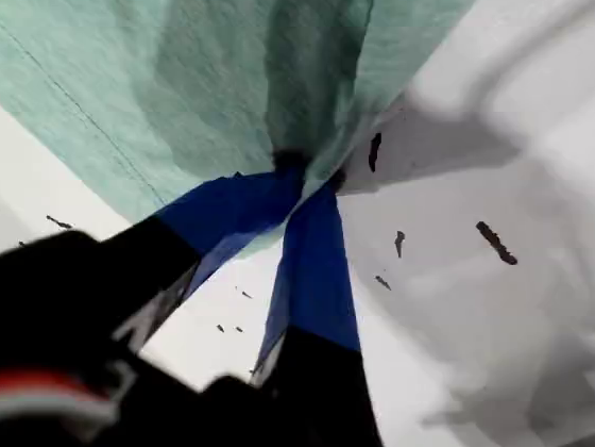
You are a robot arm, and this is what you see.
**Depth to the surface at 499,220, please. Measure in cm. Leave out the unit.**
14.3

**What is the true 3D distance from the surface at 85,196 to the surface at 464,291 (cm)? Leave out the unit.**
14.5

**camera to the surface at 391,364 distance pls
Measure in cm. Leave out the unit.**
20.5

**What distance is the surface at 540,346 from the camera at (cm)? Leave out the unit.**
16.9

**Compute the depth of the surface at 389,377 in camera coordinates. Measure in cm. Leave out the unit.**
21.2

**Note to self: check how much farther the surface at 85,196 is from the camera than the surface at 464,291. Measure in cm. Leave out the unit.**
4.0

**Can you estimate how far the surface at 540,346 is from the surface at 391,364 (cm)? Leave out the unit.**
5.7

